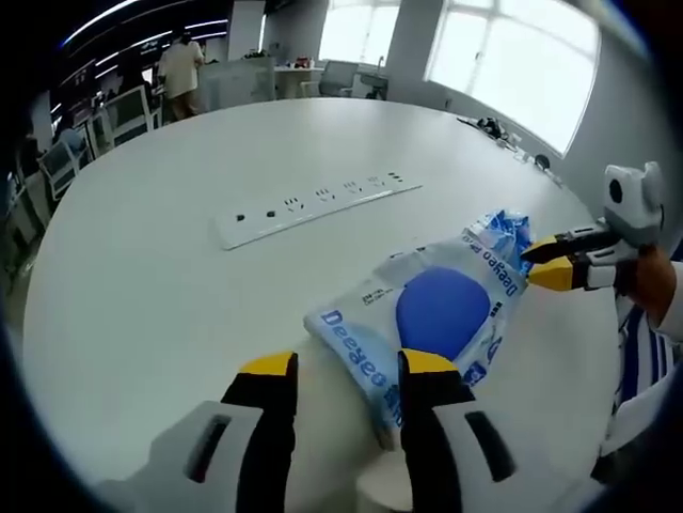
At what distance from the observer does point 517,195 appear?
0.429 m

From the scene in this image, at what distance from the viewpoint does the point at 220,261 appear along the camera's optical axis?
0.586 feet

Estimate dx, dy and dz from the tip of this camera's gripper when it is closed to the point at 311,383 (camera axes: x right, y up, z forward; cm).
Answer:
(-2.3, -3.5, 0.7)

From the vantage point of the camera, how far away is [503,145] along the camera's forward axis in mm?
877

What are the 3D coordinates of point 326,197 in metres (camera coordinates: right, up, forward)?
(-0.027, 0.068, 0.262)

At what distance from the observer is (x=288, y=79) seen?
89.17 inches

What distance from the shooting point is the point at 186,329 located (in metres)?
0.132

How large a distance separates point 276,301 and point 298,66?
349.0 cm

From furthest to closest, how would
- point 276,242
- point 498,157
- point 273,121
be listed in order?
point 498,157 → point 273,121 → point 276,242

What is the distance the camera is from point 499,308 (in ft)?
0.596

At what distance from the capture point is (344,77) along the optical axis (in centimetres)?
210.4

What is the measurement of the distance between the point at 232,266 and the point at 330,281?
0.088m

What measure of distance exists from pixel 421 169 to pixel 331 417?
0.385 meters

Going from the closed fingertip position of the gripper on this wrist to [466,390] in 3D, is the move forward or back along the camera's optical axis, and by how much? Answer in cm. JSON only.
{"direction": "back", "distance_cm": 5.4}

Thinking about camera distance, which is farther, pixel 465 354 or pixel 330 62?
pixel 330 62

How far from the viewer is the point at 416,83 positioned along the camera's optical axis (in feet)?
6.570

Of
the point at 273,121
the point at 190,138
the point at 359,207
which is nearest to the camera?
the point at 359,207

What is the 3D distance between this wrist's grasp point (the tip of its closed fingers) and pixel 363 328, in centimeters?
2.5

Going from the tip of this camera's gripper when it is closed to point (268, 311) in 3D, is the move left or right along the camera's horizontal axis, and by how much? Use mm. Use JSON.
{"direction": "left", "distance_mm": 58}

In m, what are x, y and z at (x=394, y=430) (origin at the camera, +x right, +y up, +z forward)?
(0.027, -0.104, 0.101)

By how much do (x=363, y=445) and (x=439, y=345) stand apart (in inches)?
3.56

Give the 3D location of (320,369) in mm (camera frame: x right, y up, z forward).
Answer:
(-19, -78, 139)

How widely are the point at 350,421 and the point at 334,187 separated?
253 millimetres

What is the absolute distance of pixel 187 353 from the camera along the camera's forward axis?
0.122m

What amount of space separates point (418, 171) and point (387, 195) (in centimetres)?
12.0

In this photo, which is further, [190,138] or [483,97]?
[483,97]

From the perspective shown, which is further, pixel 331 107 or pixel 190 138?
pixel 331 107
